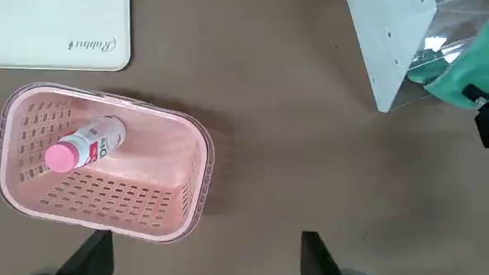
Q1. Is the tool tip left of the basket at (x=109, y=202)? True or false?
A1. false

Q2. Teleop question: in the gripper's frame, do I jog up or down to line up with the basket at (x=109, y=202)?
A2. down

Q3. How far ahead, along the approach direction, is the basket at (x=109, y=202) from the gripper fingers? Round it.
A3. 14 inches

